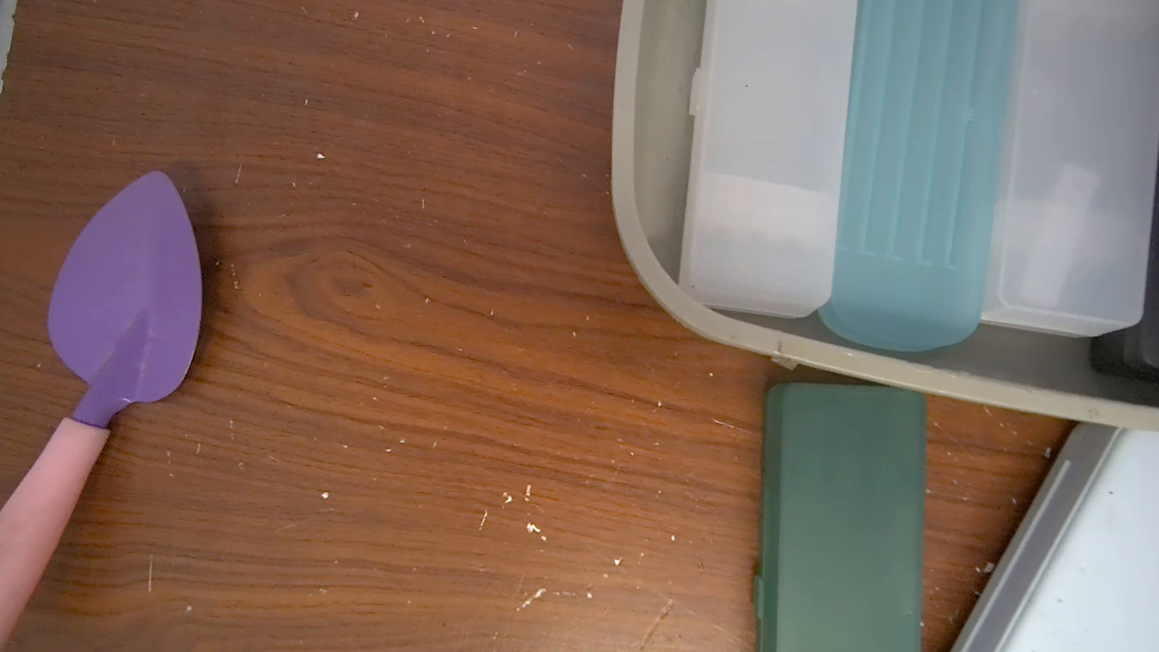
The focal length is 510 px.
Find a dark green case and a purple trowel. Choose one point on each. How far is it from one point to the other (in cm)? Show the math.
Dark green case: at (841, 584), depth ≈ 23.5 cm
Purple trowel: at (127, 288), depth ≈ 24.7 cm
Difference across the image ≈ 36.6 cm
Depth difference = 24.7 − 23.5 = 1.2 cm
Total distance = √(difference across the image² + depth difference²) = √(36.6² + 1.2²) = 36.6 cm
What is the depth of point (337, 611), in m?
0.25
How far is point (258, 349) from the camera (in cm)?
25.5
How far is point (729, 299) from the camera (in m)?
0.24
